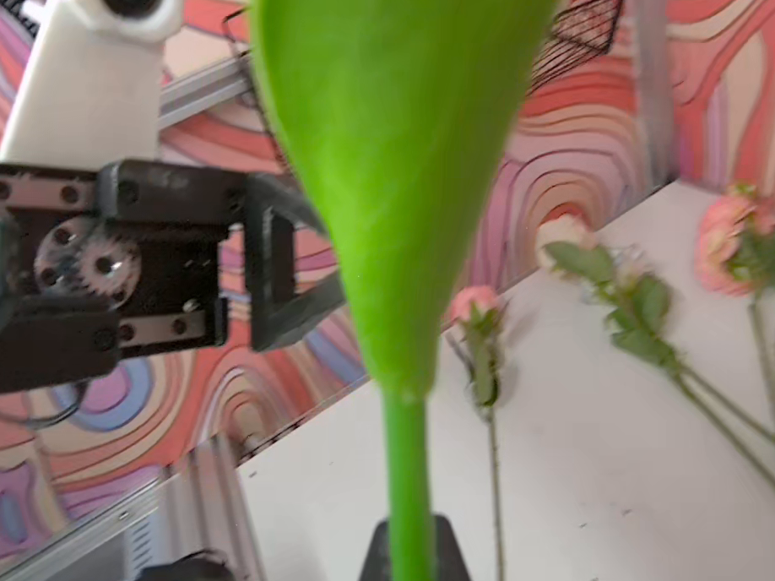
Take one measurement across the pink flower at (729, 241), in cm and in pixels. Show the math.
Actual span ≈ 11.8 cm
Opposite edges: (717, 291), (741, 194)
Apparent span = √((741 - 717)² + (291 - 194)²) = 100 px
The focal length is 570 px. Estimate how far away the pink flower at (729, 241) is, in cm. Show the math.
Depth = focal length · actual span / apparent span = 570 · 11.8 / 100 = 67.3 cm
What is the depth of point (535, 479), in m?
0.527
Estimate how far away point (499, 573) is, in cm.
46.8
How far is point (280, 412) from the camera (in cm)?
73.9
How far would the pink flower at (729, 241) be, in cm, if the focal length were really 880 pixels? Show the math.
Depth = focal length · actual span / apparent span = 880 · 11.8 / 100 = 103.8 cm
